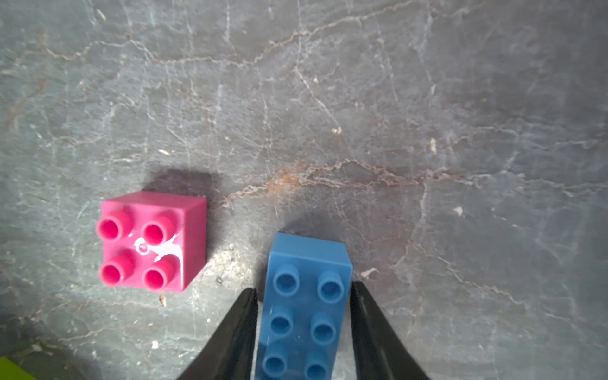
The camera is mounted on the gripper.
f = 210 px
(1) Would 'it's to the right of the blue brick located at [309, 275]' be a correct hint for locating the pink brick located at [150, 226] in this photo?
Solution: No
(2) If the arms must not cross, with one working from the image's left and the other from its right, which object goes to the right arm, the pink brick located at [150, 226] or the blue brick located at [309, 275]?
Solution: The blue brick
